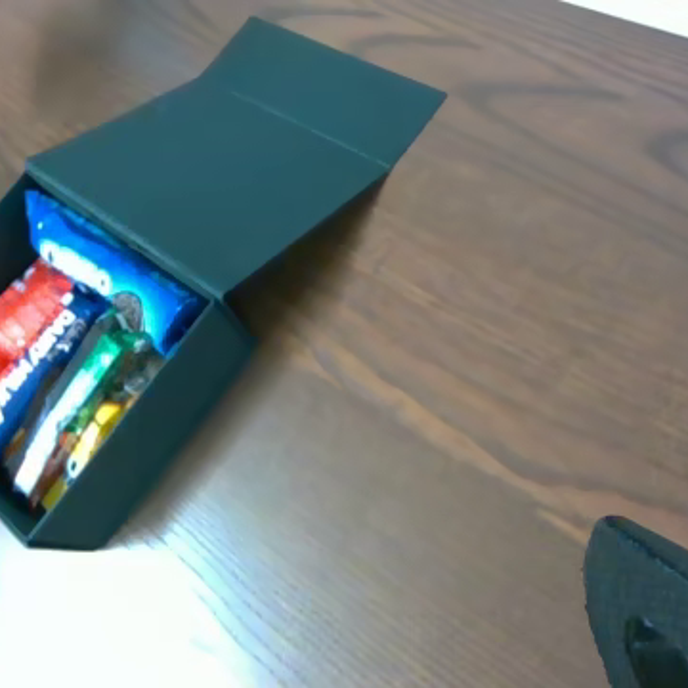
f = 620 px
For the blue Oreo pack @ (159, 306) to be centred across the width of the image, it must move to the right.
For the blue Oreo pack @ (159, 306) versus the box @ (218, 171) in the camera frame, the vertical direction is down.
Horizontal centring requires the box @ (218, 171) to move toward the right.
